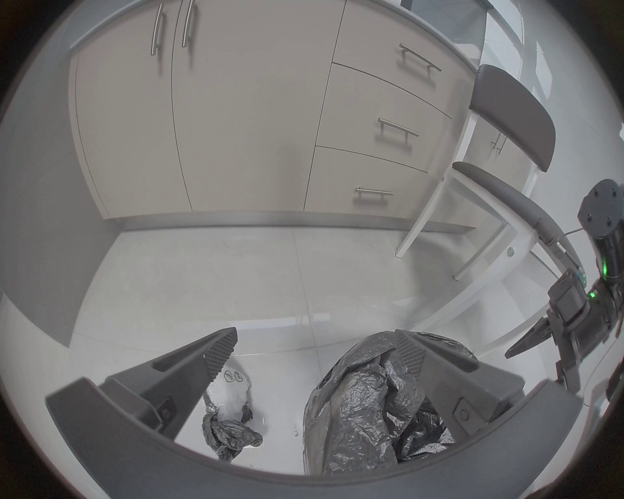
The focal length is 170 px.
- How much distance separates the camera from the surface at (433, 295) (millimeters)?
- 559 millimeters
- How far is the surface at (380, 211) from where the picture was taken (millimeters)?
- 646 millimeters
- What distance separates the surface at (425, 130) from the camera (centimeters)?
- 41.1 centimeters
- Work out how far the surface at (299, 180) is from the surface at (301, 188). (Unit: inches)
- 1.3 inches
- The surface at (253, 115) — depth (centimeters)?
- 32.7 centimeters
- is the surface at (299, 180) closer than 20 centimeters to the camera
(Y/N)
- N
